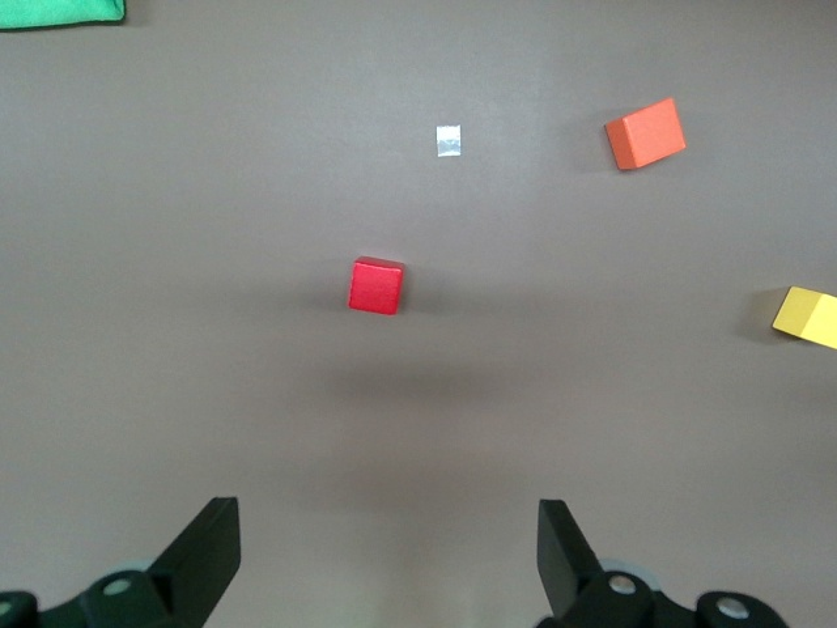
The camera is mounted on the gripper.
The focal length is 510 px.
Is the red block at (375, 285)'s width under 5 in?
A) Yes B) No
A)
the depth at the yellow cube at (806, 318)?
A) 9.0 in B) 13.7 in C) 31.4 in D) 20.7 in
D)
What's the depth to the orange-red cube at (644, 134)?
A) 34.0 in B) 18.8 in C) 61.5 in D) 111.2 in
B)
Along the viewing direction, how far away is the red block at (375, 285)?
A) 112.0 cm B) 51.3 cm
B)
